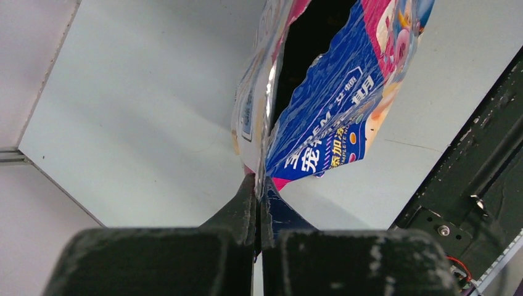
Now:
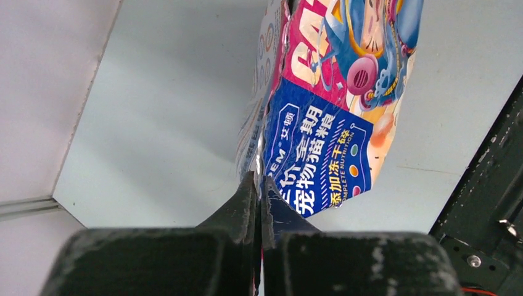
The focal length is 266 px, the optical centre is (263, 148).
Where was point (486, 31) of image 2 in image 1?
[485, 14]
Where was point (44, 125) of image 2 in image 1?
[10, 68]
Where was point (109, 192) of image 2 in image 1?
[85, 148]
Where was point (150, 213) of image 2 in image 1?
[130, 172]
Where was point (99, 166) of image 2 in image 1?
[74, 119]
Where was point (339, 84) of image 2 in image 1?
moved
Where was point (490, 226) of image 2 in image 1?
[462, 200]
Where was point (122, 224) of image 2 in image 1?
[98, 182]
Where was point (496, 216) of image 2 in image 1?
[468, 191]
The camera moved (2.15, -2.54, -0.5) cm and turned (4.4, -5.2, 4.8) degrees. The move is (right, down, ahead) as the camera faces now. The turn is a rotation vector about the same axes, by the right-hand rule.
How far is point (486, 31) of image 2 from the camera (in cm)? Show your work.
Same point in image 1: (485, 14)
Lens distortion: small
Corrected for the turn = (485, 14) rotated by (-4.4, 5.2, -4.8) degrees = (507, 9)
Parallax in y = 9 - 31 = -22 px
Pixels from centre = 9 - 148 = -139 px
Depth = (focal length * move down - pixels from centre * move ahead) / parallax = (266 * (-2.54) - (-139) * (-0.5)) / (-22) = (-675.64 - 69.5) / (-22) = -745.14 / (-22) = 33.9 cm
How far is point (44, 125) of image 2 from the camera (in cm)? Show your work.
Same point in image 1: (10, 68)
Lens distortion: small
Corrected for the turn = (10, 68) rotated by (-4.4, 5.2, -4.8) degrees = (52, 113)
Parallax in y = 113 - 125 = -12 px
Pixels from centre = 113 - 148 = -35 px
Depth = (focal length * move down - pixels from centre * move ahead) / parallax = (266 * (-2.54) - (-35) * (-0.5)) / (-12) = (-675.64 - 17.5) / (-12) = -693.14 / (-12) = 57.8 cm
